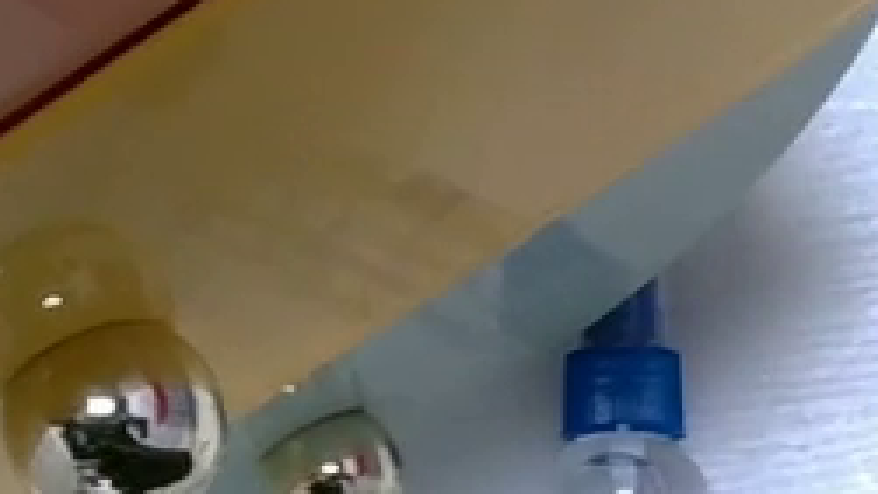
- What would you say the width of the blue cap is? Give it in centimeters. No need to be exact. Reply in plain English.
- About 2 cm.
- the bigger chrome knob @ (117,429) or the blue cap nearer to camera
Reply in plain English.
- The bigger chrome knob sits closer.
